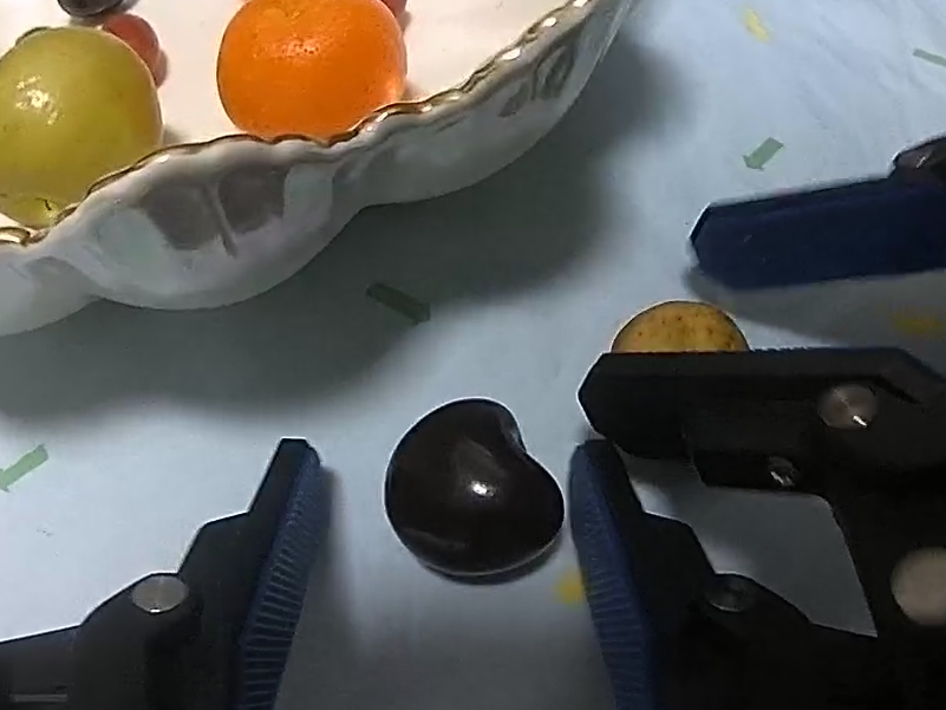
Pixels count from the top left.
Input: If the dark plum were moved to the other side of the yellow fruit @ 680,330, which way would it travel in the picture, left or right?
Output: right
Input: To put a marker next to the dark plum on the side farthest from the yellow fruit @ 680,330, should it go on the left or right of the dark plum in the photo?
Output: left
